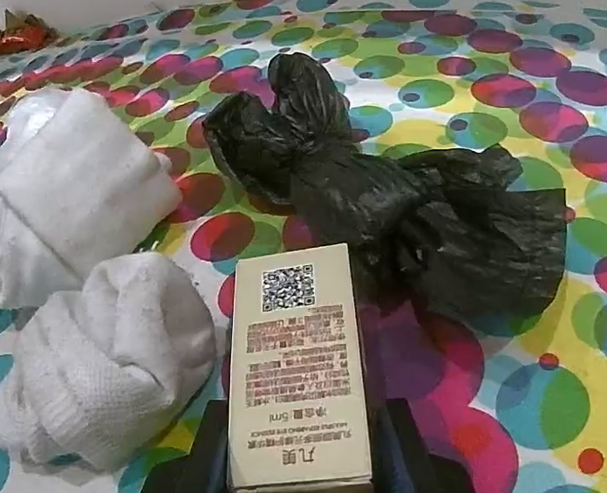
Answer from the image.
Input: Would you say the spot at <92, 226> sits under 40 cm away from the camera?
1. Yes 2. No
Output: 1
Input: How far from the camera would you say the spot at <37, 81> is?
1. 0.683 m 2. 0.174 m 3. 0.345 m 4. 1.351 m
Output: 3
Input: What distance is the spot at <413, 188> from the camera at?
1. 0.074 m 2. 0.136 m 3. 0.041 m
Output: 2
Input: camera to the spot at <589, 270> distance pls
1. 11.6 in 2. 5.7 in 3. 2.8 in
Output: 2
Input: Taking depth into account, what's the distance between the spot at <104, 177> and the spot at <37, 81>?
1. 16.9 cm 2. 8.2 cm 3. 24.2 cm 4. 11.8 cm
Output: 3
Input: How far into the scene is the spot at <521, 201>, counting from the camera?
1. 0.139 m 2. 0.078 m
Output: 1
